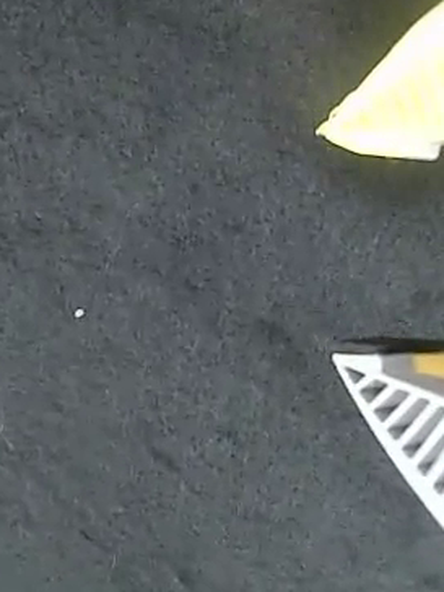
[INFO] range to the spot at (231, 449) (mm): 179
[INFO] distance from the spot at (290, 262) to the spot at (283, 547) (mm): 72
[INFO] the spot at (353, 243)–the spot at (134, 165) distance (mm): 52
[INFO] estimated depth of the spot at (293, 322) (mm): 168
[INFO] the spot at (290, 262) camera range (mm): 164
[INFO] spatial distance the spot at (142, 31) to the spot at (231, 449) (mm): 98
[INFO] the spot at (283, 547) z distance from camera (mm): 182
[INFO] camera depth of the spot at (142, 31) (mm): 160
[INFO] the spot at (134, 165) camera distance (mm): 168
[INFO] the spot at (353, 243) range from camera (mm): 160
